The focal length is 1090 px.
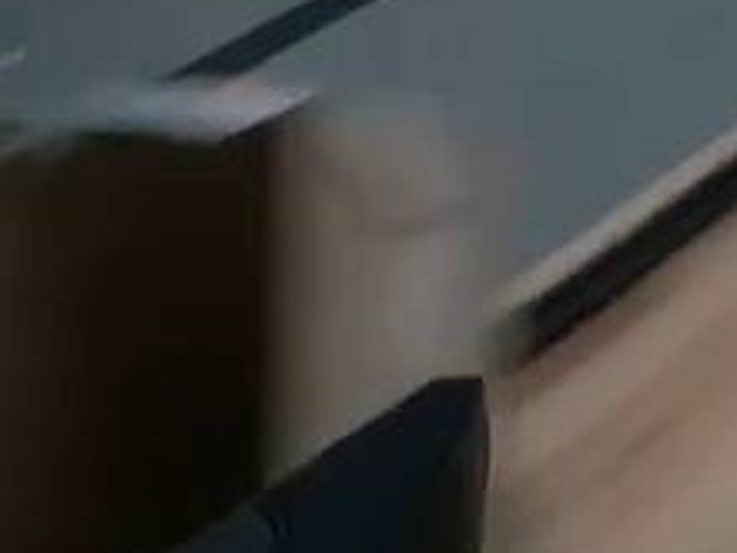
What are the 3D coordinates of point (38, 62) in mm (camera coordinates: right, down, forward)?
(-494, -334, 1825)

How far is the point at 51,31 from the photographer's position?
6.094 feet

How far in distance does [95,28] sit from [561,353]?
1496 mm

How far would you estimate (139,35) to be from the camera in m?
1.833

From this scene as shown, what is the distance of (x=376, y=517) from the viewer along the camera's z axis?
76 mm

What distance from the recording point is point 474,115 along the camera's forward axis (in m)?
1.665

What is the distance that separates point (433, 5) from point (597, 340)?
137.1 centimetres

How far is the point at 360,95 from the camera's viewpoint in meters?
1.718

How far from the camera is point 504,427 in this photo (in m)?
0.498

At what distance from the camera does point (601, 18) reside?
1.738 meters

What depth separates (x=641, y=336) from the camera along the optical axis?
20.17 inches

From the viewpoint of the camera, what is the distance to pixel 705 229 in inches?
21.22

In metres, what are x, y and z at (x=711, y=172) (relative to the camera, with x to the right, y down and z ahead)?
(0.178, -0.054, 0.544)

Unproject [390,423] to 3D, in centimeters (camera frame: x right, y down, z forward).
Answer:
(0.2, 1.2, 9.4)
